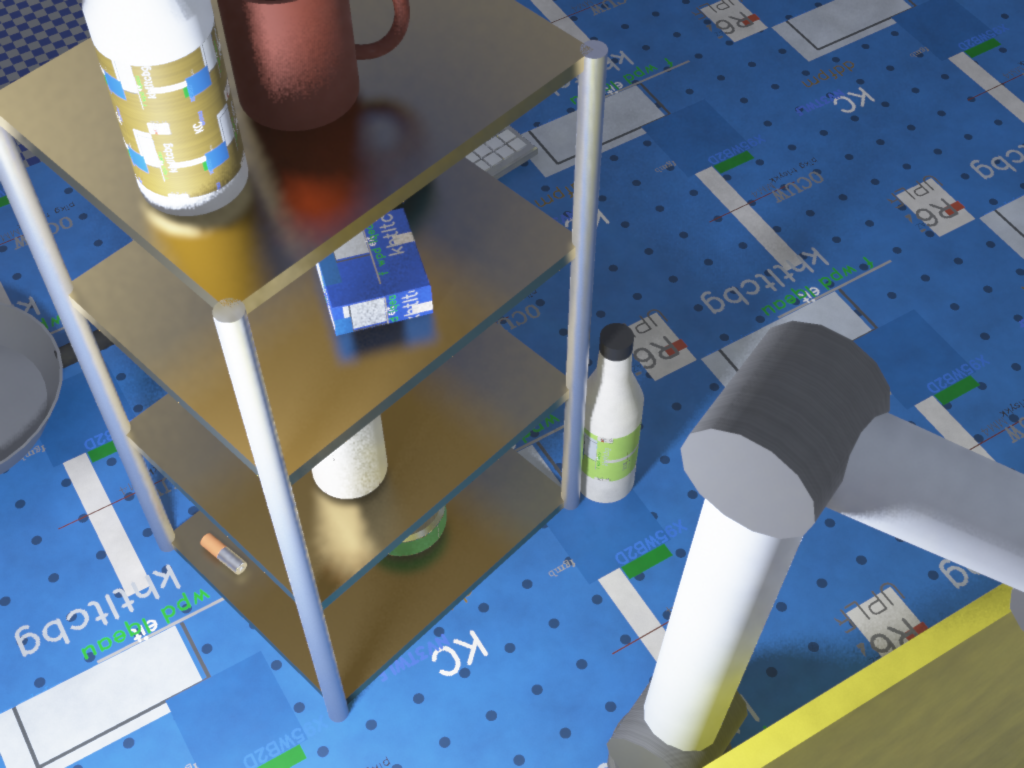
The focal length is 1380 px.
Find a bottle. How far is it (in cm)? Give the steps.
Pixel: (611, 419)
Endpoints: (585, 411), (641, 414)
Size in the image = √((641 − 585)² + (414 − 411)²) = 56 px
Physical size ≈ 5.1 cm
Distance = focal length × physical size ÷ size in the image = 1380 × 5.1 ÷ 56 = 125.7 cm
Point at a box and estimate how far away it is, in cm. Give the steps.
Pixel: (376, 277)
Endpoints: (322, 287), (420, 259)
Size in the image = √((420 − 322)² + (287 − 259)²) = 102 px
Physical size ≈ 7.4 cm
Distance = focal length × physical size ÷ size in the image = 1380 × 7.4 ÷ 102 = 100.1 cm
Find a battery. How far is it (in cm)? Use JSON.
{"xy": [223, 553], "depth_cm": 131.6}
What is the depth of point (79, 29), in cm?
273.3
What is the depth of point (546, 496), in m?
1.368
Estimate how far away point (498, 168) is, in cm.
163.3
